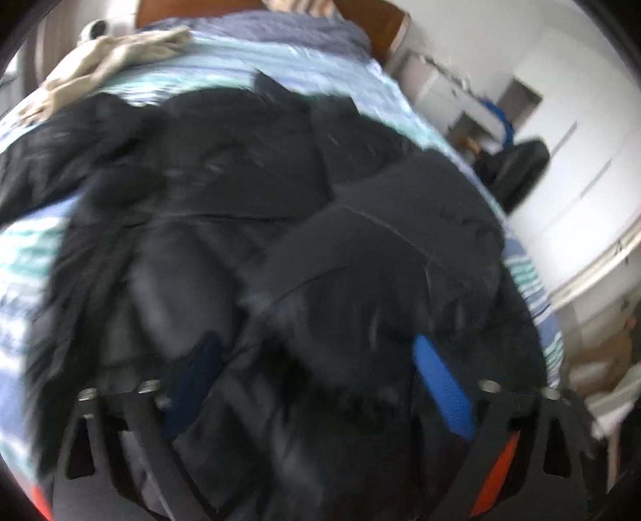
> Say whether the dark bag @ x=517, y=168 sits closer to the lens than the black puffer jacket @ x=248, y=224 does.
No.
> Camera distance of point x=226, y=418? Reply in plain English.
Looking through the camera, point x=226, y=418 is about 101 millimetres away.
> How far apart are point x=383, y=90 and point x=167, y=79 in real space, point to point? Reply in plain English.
The 3D distance between point x=383, y=90 and point x=167, y=79 comes to 808 millimetres.
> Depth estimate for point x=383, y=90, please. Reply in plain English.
In camera coordinates, point x=383, y=90 has a depth of 797 millimetres.
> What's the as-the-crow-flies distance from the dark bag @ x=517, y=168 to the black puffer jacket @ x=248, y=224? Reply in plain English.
The distance separating the dark bag @ x=517, y=168 and the black puffer jacket @ x=248, y=224 is roughly 1944 millimetres.
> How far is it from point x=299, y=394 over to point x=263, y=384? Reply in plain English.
In the real scene, point x=299, y=394 and point x=263, y=384 are separated by 20 millimetres, point to point.
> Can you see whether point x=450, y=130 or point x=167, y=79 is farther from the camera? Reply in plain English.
Out of point x=450, y=130 and point x=167, y=79, the one further from the camera is point x=450, y=130.
